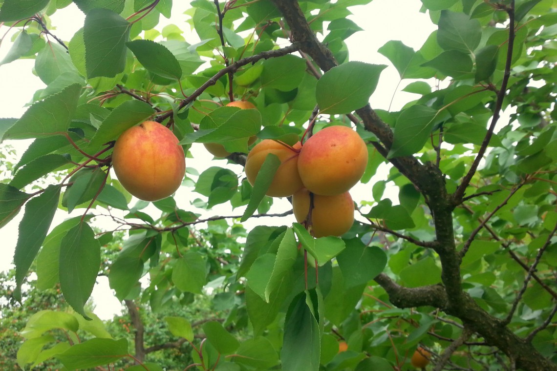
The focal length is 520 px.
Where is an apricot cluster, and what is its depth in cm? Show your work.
Pixel: (315, 176)
Opposite edges: (255, 144), (351, 198)
Size in pixels = sqrt((351 - 255)^2 + (198 - 144)^2) = 110 px
Actual size ≈ 7.8 cm
Depth = focal length * actual size / size in pixels = 520 * 7.8 / 110 = 36.9 cm
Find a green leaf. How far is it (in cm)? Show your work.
Pixel: (33, 231)
Opposite edges: (14, 294), (51, 185)
Size in pixels = sqrt((51 - 14)^2 + (294 - 185)^2) = 115 px
Actual size ≈ 7.4 cm
Depth = focal length * actual size / size in pixels = 520 * 7.4 / 115 = 33.5 cm
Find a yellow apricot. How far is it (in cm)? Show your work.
Pixel: (148, 161)
Opposite edges: (135, 126), (162, 198)
Size in pixels = sqrt((162 - 135)^2 + (198 - 126)^2) = 77 px
Actual size ≈ 5.0 cm
Depth = focal length * actual size / size in pixels = 520 * 5.0 / 77 = 33.8 cm
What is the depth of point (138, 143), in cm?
32.4
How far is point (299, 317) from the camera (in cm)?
31.5
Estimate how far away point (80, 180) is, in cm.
35.0
